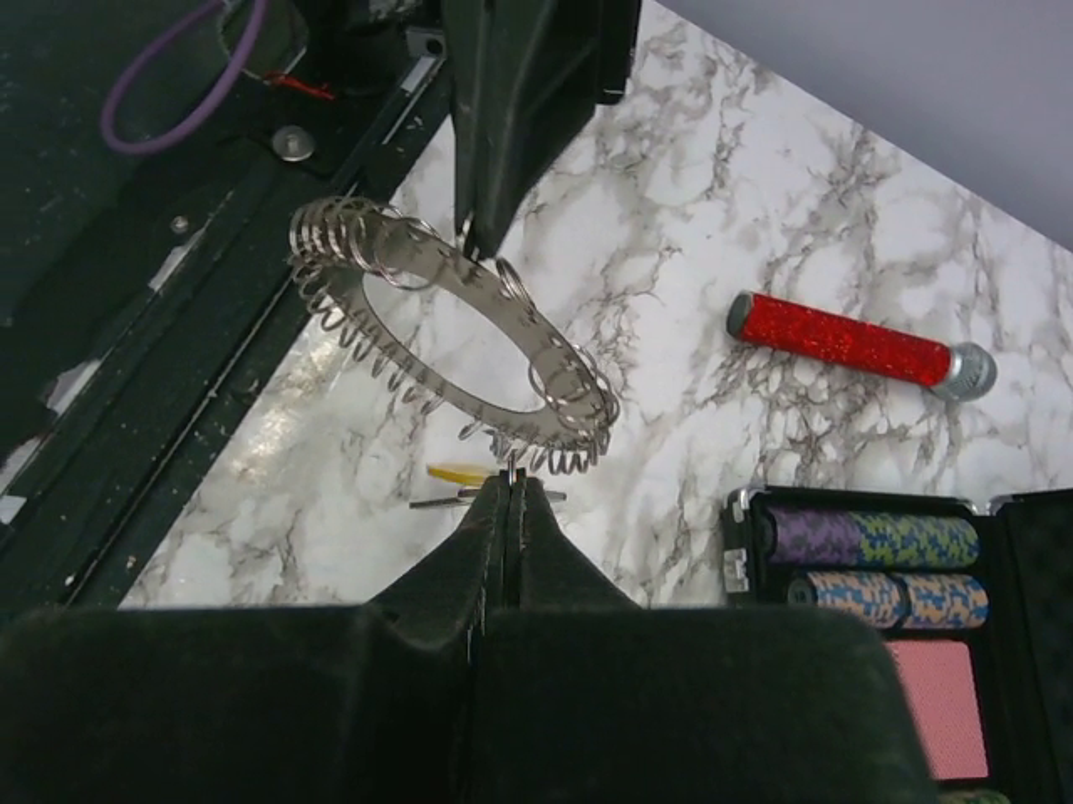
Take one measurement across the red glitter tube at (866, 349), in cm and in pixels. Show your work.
Physical size ≈ 23.3 cm
Edge pixels: (728, 317), (995, 380)
Size in the image = √((995 - 728)² + (380 - 317)²) = 274 px
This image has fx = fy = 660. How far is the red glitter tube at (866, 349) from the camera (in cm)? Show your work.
Distance from the camera = focal length × physical size / size in the image = 660 × 23.3 / 274 = 56.1 cm
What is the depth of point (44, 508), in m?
0.383
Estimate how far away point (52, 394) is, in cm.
39.8
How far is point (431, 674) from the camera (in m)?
0.045
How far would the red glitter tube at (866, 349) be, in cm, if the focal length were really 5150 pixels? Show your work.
Distance from the camera = focal length × physical size / size in the image = 5150 × 23.3 / 274 = 437.9 cm
